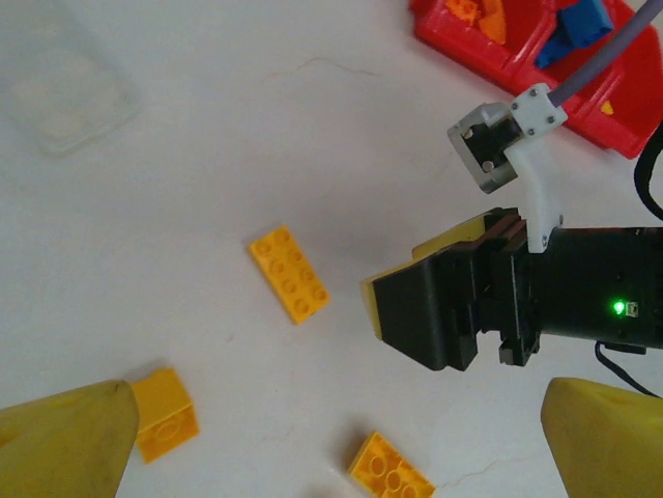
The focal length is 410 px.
Q: As seen in the photo, which lies farther from the camera: the yellow studded plastic brick at (x=303, y=295) or the blue brick at (x=585, y=20)?
a) the blue brick b) the yellow studded plastic brick
A: a) the blue brick
Q: To pick up the yellow studded plastic brick at (x=303, y=295), how wide is it across?
a) 19.2 cm b) 10.5 cm c) 3.2 cm d) 5.8 cm
A: c) 3.2 cm
Q: Measure longest side of the yellow studded plastic brick at (x=303, y=295).
a) 28.0 cm b) 59.7 cm c) 13.1 cm d) 6.1 cm
A: d) 6.1 cm
Q: distance from the blue brick at (x=585, y=20) to the yellow studded plastic brick at (x=303, y=295)?
a) 9.8 cm b) 20.4 cm c) 42.3 cm d) 4.7 cm
A: c) 42.3 cm
